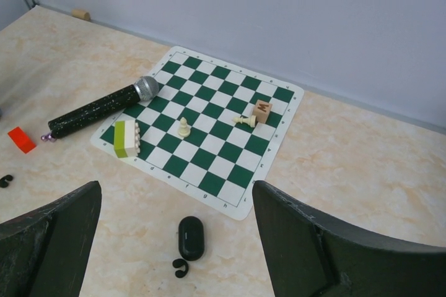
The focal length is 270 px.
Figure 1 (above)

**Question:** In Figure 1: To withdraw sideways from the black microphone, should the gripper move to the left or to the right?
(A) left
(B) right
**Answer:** (B) right

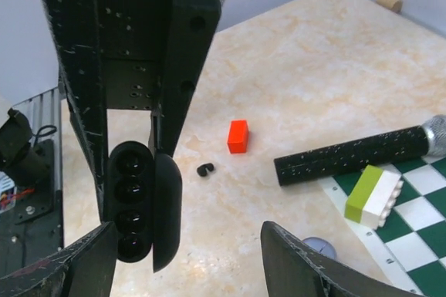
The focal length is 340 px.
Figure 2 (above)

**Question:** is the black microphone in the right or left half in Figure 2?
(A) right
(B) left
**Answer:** (A) right

